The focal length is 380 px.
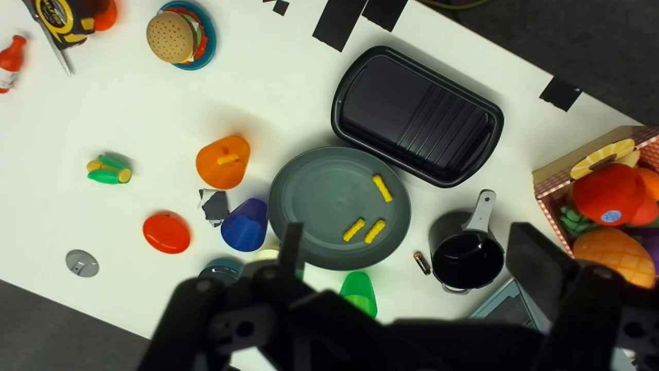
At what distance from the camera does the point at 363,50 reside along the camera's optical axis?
1.841 feet

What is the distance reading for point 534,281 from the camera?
0.455ft

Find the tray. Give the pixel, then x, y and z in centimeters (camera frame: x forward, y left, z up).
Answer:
(391, 97), at (57.9, -9.3, 13.6)

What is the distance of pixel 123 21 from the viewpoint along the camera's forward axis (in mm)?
577

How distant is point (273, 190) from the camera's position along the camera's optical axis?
65.7 centimetres

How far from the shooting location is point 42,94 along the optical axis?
2.124ft

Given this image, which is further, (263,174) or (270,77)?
(263,174)

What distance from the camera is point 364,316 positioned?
3.57 inches

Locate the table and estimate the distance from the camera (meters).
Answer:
(267, 93), 0.606 meters

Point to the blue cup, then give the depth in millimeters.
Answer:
(243, 231), 649 millimeters

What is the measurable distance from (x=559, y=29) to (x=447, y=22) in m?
0.865

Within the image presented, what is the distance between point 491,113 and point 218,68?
1.393 feet

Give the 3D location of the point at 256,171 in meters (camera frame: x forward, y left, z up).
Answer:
(0.676, 0.134, 0.026)

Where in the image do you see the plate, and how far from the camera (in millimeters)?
(319, 196), 679 millimeters

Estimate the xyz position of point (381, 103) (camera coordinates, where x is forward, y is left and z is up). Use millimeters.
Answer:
(585, -77, 128)

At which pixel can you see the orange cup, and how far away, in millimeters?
[217,173], 573 millimeters

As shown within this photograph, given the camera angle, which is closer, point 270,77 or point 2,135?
point 270,77

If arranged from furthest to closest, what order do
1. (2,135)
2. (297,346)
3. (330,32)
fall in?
(2,135) → (330,32) → (297,346)

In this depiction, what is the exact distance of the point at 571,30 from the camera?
115.8 cm

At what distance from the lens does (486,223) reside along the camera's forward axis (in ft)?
1.962

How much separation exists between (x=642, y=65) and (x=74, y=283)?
169.5cm

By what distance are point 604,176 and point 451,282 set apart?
10.98 inches
